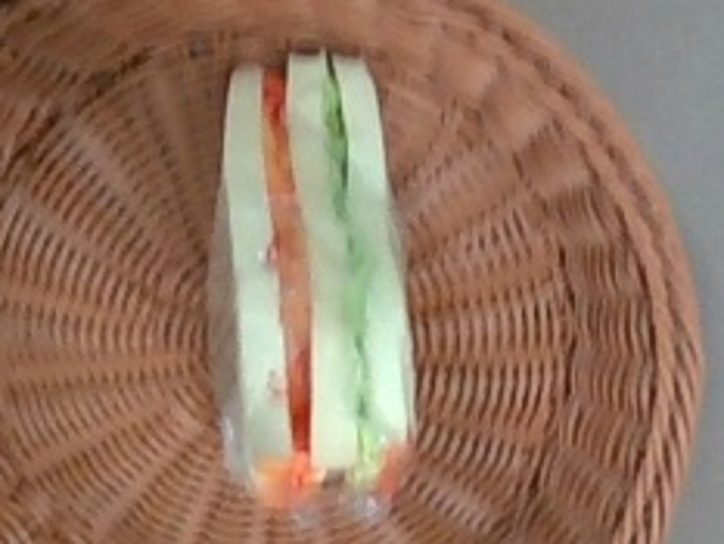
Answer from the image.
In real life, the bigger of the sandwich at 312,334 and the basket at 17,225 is the basket.
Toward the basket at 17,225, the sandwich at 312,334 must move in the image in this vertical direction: up.
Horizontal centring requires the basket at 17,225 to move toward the right.
